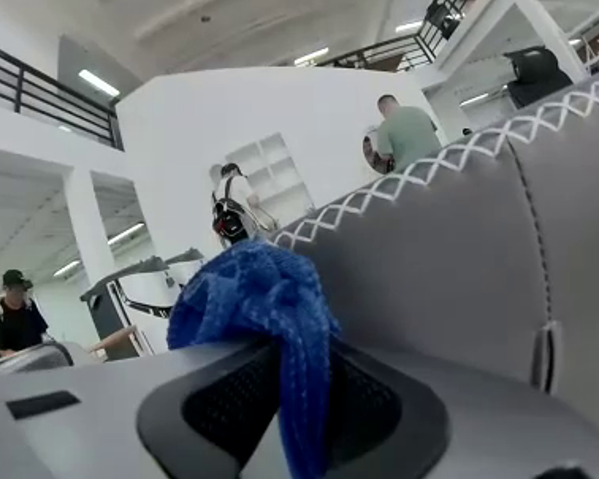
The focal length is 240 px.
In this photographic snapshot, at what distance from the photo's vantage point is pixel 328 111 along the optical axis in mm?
2636

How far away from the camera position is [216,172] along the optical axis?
269.9 cm

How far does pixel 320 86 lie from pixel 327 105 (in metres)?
0.286

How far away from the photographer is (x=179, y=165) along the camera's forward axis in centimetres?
274.8

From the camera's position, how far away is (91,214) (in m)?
2.123

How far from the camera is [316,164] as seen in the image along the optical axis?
264.4cm

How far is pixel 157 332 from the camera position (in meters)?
1.609

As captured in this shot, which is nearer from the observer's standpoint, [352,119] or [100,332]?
[100,332]

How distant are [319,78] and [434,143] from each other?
1.711 m

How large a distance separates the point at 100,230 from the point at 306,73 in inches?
120.72

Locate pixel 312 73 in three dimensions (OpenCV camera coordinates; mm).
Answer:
(165, -2101, 2627)

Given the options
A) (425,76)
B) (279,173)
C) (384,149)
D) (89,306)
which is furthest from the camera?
(425,76)

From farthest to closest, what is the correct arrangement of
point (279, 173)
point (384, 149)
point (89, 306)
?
point (279, 173)
point (384, 149)
point (89, 306)

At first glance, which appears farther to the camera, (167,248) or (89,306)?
(167,248)

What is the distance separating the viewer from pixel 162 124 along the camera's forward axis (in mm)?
2778

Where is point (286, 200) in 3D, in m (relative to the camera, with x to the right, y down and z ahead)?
(-0.152, -0.433, 2.647)

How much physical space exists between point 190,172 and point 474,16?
477.8 cm

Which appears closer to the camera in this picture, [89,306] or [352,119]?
[89,306]

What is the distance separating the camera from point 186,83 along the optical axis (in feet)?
8.948

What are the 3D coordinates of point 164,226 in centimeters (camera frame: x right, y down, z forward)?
(-171.9, -14.6, 282.0)

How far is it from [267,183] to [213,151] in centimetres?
80.2

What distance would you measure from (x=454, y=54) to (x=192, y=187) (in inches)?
196.70

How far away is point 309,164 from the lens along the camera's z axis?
264.1cm
